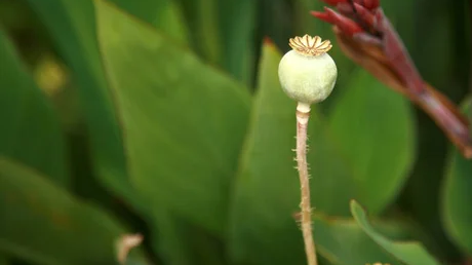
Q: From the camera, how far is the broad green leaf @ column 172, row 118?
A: ~91.9 cm
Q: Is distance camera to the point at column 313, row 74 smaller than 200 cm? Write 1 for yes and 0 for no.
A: 1
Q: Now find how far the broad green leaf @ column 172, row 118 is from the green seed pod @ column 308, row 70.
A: ~30.5 cm
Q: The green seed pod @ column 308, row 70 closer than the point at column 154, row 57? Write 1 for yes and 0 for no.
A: 1
